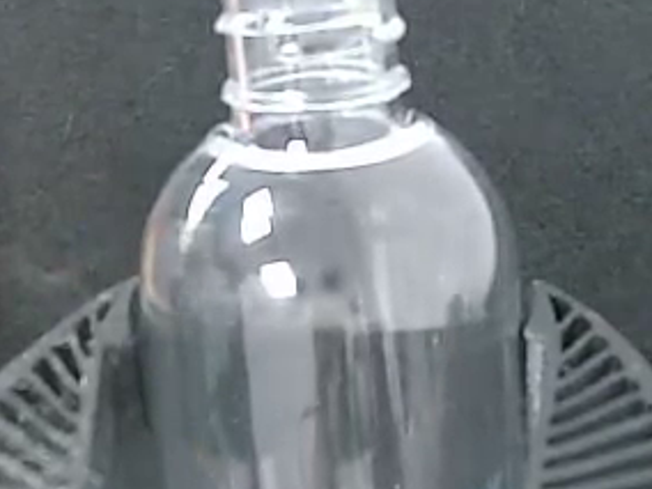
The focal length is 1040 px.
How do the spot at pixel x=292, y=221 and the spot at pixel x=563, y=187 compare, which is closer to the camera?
Of the spot at pixel x=292, y=221 and the spot at pixel x=563, y=187, nearest the camera position is the spot at pixel x=292, y=221.

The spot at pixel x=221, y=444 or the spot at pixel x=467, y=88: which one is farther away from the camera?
For the spot at pixel x=221, y=444 versus the spot at pixel x=467, y=88, the deeper object is the spot at pixel x=467, y=88.

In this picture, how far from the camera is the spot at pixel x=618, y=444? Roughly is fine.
The estimated depth of the spot at pixel x=618, y=444 from the camera is 10 cm.

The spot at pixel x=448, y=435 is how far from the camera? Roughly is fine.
As far as I can tell, the spot at pixel x=448, y=435 is 11 cm from the camera.

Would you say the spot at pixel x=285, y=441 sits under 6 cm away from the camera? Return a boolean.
False

